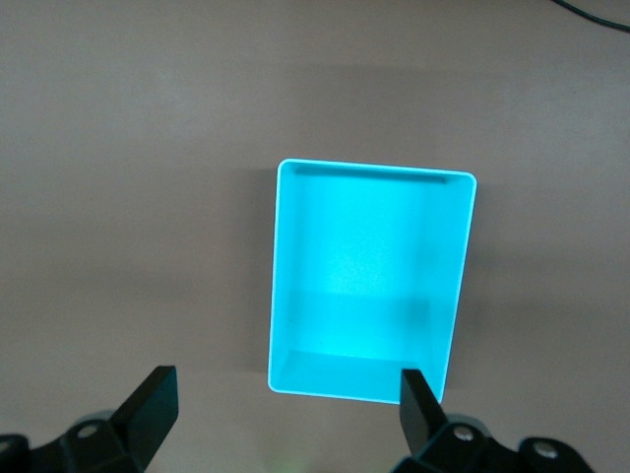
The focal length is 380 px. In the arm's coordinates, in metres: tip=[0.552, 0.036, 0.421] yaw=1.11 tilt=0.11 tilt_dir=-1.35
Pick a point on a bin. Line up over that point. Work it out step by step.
Bin: at (369, 280)
Where the gripper would land: (329, 229)
Offset right in the image ~ 0.058 m
Offset up in the image ~ -0.075 m
Image right, in the arm's axes = (cos(yaw), sin(yaw)) = (cos(1.11), sin(1.11)) = (0.445, 0.896)
Image up, in the arm's axes = (-sin(yaw), cos(yaw)) = (-0.896, 0.445)
Move = offset right * image right + offset up * image up = 0.058 * (0.445, 0.896) + (-0.075) * (-0.896, 0.445) = (0.093, 0.019) m
Target = tip + move = (0.552, 0.036) + (0.093, 0.019) = (0.645, 0.055) m
Length of the move = sqrt(0.093**2 + 0.019**2) = 0.095 m
Lined up before the move (within 0.02 m)? 0.095 >= 0.02, so no
